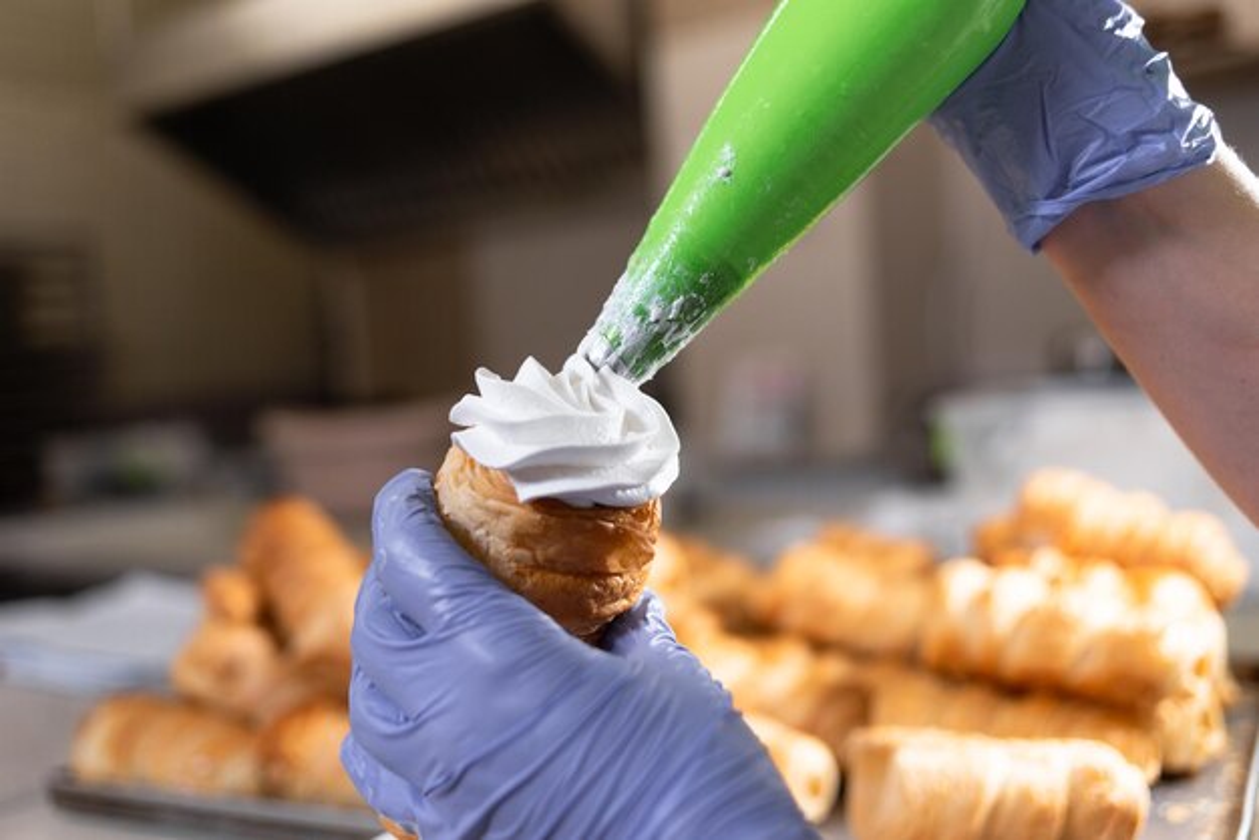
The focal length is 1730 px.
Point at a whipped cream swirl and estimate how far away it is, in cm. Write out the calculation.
Position in the image: (570, 435)
Edges: (453, 408), (676, 461)
Size in pixels = √((676 - 453)² + (461 - 408)²) = 229 px
Actual size ≈ 5.7 cm
Depth = focal length × actual size / size in pixels = 1730 × 5.7 / 229 = 43.1 cm
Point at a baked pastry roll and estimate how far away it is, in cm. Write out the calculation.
Position in the image: (1076, 630)
Edges: (928, 613), (1225, 642)
Size in pixels = √((1225 - 928)² + (642 - 613)²) = 298 px
Actual size ≈ 10.2 cm
Depth = focal length × actual size / size in pixels = 1730 × 10.2 / 298 = 59.2 cm
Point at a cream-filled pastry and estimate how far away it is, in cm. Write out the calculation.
Position in the image: (560, 487)
Edges: (529, 360), (596, 638)
Size in pixels = √((596 - 529)² + (638 - 360)²) = 286 px
Actual size ≈ 7.1 cm
Depth = focal length × actual size / size in pixels = 1730 × 7.1 / 286 = 42.9 cm
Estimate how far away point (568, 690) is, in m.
0.397
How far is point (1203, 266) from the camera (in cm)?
47.2
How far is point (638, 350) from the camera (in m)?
0.432
